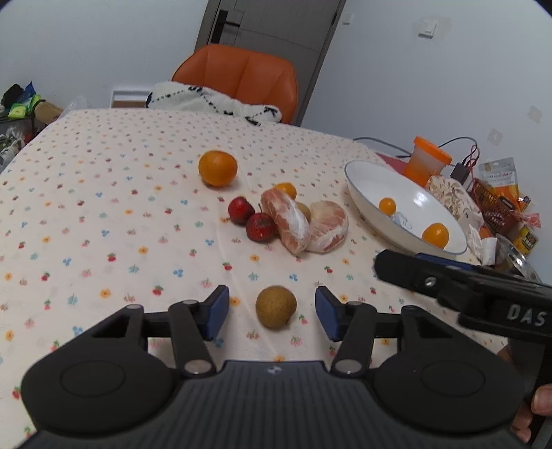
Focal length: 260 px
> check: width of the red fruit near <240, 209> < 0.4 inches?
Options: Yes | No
No
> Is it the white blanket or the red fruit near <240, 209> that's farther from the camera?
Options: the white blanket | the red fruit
the white blanket
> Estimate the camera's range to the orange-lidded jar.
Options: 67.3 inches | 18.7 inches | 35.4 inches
18.7 inches
